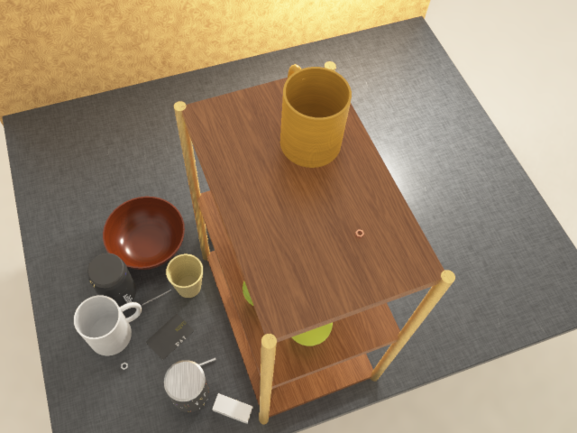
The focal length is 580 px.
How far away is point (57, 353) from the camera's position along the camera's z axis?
1.154 metres

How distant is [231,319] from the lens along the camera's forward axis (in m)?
1.189

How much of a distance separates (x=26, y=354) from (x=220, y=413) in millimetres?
1107

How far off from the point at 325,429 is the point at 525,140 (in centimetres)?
146.6

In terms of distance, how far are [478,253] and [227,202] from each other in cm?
76.0

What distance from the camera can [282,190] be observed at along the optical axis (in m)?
0.767

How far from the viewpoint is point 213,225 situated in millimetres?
1015

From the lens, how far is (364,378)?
1145mm

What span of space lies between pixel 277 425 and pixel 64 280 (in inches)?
21.36

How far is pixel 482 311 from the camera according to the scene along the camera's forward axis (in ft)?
4.083

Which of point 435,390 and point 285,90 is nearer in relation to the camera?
point 285,90

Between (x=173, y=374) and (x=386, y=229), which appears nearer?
(x=386, y=229)

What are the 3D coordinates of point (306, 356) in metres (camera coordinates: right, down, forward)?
(0.029, 0.220, 0.911)

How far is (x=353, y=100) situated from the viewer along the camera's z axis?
1.511 m

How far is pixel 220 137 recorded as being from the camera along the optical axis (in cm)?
80.4

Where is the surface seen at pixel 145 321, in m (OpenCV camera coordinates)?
(-0.298, 0.218, 1.196)

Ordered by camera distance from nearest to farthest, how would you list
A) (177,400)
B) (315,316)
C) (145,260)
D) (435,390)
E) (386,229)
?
(315,316), (386,229), (177,400), (145,260), (435,390)
